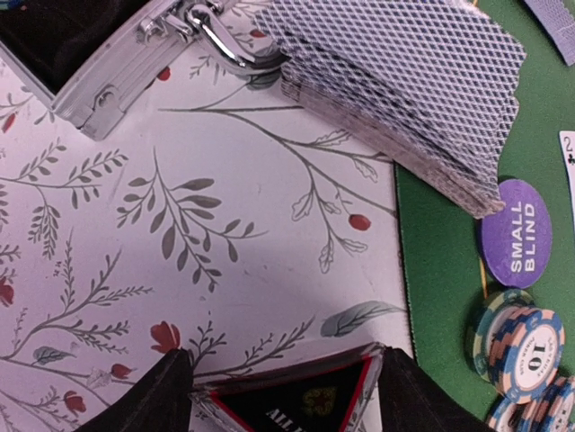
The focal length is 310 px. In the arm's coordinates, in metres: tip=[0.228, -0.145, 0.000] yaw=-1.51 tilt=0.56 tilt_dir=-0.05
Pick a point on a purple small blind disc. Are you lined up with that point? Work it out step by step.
Purple small blind disc: pixel (516, 234)
Spot straight below the gripper: (285, 363)
Gap right in the image ~ 0.096 m
Gap up in the image ~ 0.042 m
Image right, in the arm's axes = (cos(yaw), sin(yaw)) = (cos(-1.51), sin(-1.51)) = (0.061, -0.998)
Image up, in the arm's axes = (-sin(yaw), cos(yaw)) = (0.998, 0.061)
Move = gap right * image right + gap up * image up = 0.096 * (0.061, -0.998) + 0.042 * (0.998, 0.061) = (0.048, -0.093) m
Target = tip + move = (0.228, -0.145) + (0.048, -0.093) = (0.276, -0.238) m
Length of the move = sqrt(0.048**2 + (-0.093)**2) = 0.105 m
Lined up (within 0.02 m)? 0.105 >= 0.02, so no
